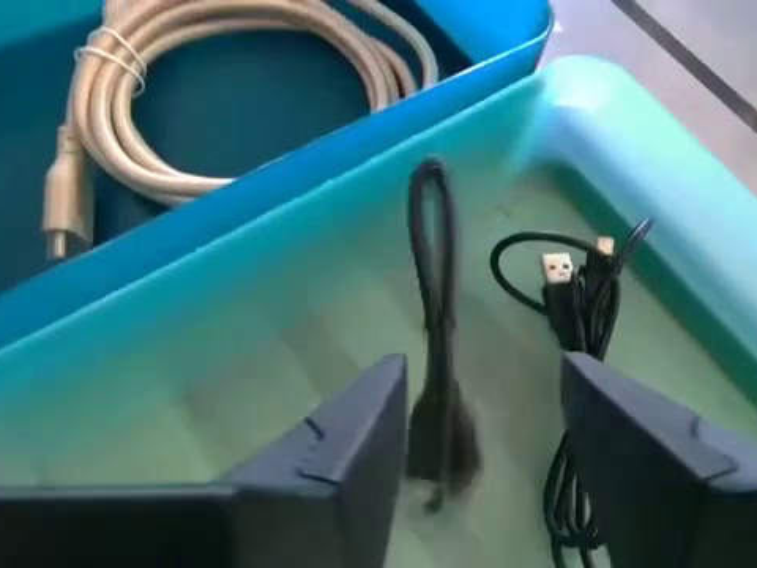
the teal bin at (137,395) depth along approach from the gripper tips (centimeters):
6.1
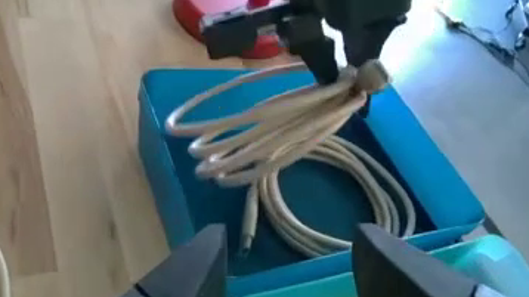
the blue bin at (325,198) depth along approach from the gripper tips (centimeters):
30.5
